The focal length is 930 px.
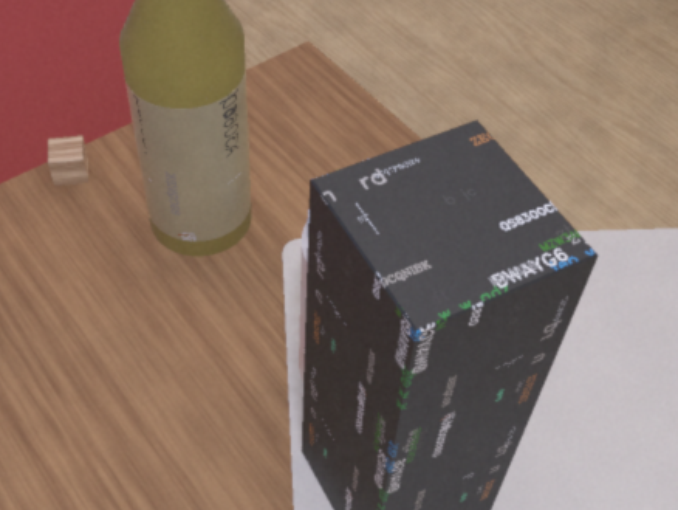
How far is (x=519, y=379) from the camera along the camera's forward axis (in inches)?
14.38

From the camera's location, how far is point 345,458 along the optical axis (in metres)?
0.422

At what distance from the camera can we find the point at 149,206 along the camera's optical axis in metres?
0.569

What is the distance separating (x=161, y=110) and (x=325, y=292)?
0.583 feet

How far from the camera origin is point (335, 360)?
383 mm

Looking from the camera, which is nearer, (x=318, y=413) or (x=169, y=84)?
(x=318, y=413)

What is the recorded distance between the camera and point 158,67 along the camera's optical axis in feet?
1.532

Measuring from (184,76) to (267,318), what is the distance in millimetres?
158

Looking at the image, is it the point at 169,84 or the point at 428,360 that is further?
the point at 169,84

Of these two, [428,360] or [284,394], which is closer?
[428,360]

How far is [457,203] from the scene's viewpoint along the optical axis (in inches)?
12.93

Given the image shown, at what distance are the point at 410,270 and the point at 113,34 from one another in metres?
0.551

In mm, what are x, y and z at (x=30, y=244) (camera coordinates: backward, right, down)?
(-582, -196, -7)

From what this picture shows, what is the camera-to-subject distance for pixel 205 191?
536 mm

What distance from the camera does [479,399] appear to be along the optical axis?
1.183 feet

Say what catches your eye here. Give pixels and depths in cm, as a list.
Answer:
- bottle (188,95): 47.8 cm
- box (429,334): 29.9 cm
- block (68,160): 59.7 cm

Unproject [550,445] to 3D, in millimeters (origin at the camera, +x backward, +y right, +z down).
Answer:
(-509, 114, 103)

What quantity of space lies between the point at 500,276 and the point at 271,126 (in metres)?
0.376
